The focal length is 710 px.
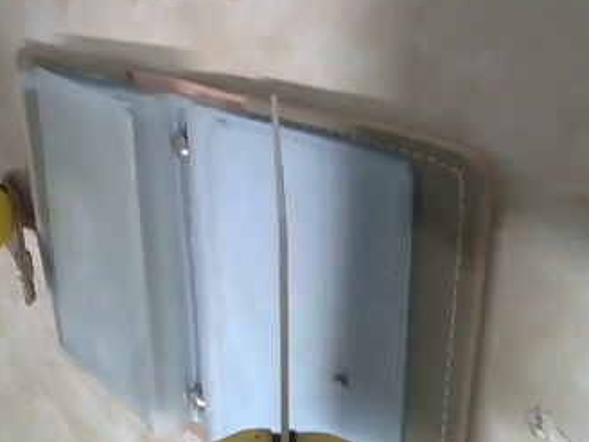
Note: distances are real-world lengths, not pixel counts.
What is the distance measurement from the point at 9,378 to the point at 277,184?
8.35 inches

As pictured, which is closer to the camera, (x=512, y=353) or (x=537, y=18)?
(x=537, y=18)

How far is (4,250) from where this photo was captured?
10.51 inches

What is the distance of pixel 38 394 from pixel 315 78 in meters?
0.20

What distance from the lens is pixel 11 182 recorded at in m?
0.24

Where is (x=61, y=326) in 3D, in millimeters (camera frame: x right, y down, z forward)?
(-74, 34, 226)

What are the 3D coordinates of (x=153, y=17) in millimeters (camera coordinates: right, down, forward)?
(-34, -49, 167)

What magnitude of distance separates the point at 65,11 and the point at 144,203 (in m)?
0.06

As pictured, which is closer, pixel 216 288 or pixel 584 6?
pixel 584 6

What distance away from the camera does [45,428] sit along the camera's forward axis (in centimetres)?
29.0

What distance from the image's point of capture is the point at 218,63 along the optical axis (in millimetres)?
157

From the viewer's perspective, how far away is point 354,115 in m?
0.14

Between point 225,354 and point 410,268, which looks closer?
point 410,268

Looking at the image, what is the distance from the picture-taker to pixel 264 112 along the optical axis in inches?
5.83

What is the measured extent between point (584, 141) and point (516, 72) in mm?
15

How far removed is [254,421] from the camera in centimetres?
17.5

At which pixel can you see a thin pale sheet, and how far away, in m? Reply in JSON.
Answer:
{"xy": [284, 302], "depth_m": 0.147}

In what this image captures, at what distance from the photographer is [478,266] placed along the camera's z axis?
4.92 inches
